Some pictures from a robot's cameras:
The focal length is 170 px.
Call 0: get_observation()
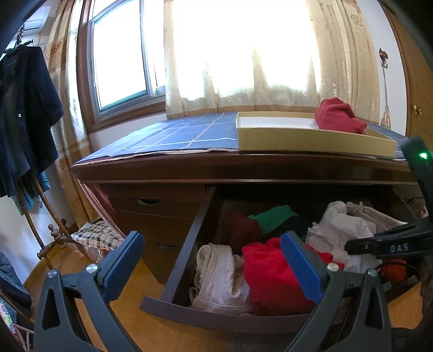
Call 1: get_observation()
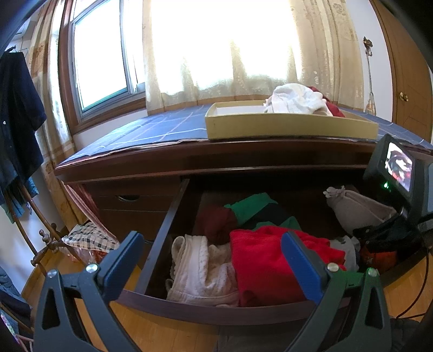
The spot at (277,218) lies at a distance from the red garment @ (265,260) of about 0.122 m.
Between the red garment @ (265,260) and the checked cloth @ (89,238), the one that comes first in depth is the red garment.
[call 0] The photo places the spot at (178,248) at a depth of 0.442 m.
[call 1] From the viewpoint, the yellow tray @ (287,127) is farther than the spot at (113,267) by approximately 0.122 m.
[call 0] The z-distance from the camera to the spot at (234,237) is 0.217 m.
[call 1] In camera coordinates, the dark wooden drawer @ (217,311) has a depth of 0.096 m.
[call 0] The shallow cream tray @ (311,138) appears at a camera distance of 0.182 m.
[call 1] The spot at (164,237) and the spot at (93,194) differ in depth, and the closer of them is the spot at (164,237).
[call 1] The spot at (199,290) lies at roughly 0.140 m from the camera.
